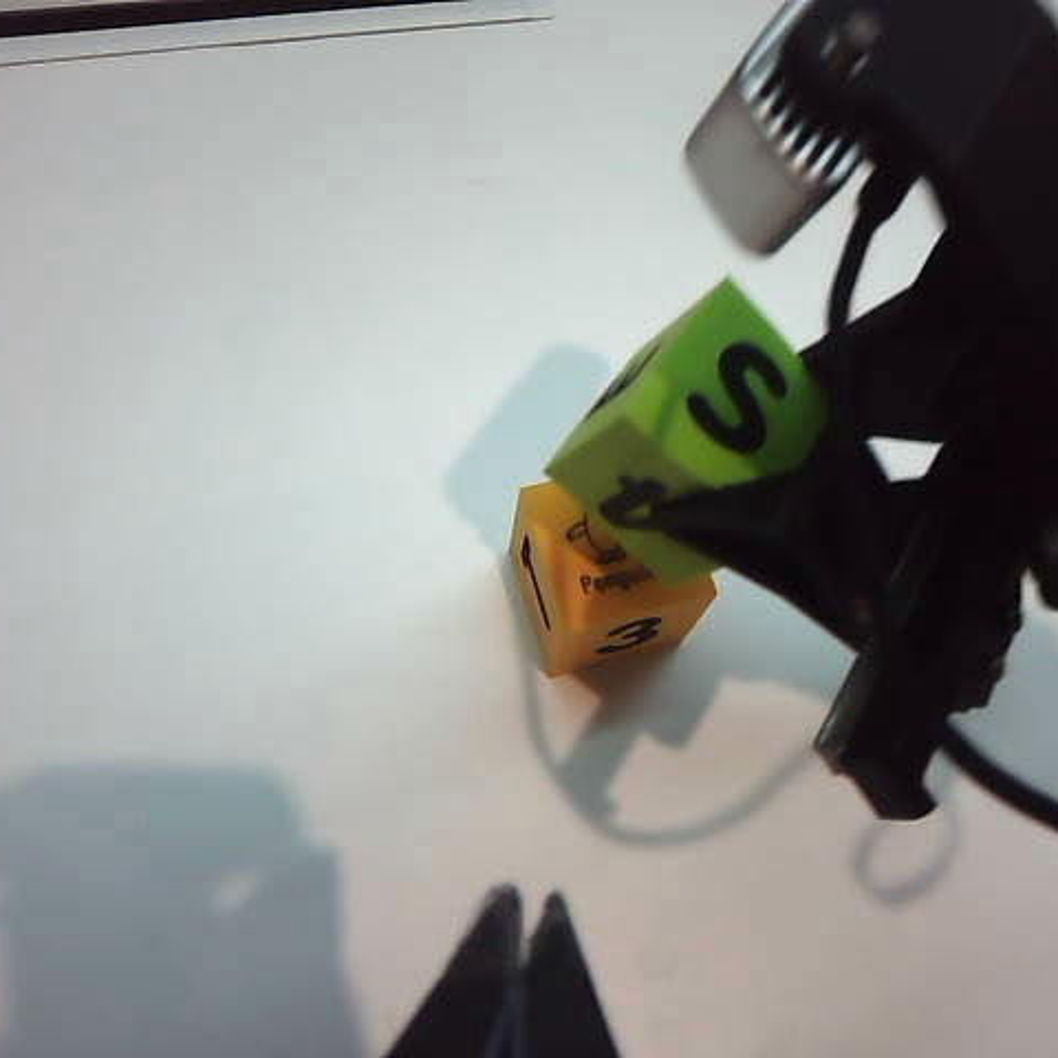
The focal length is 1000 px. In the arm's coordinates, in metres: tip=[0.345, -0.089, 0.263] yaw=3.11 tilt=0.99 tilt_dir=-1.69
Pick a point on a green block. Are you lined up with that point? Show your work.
Green block: pixel (713, 406)
Where the gripper would land, going straight down: (478, 1016)
Error right in the image ≈ 0.044 m
Error up in the image ≈ 0.134 m
Image right, in the arm's axes = (cos(yaw), sin(yaw)) = (cos(3.11), sin(3.11)) = (-1.000, 0.032)
Image up, in the arm's axes = (-sin(yaw), cos(yaw)) = (-0.032, -1.000)
Move = error right · image right + error up · image up = 0.044 · (-1.000, 0.032) + 0.134 · (-0.032, -1.000) = (-0.048, -0.133) m
Goal = tip + move = (0.345, -0.089) + (-0.048, -0.133) = (0.297, -0.222) m
Distance to move = √((-0.048)² + (-0.133)²) = 0.141 m
Lined up (within 0.02 m)? 0.141 ≥ 0.02, so no
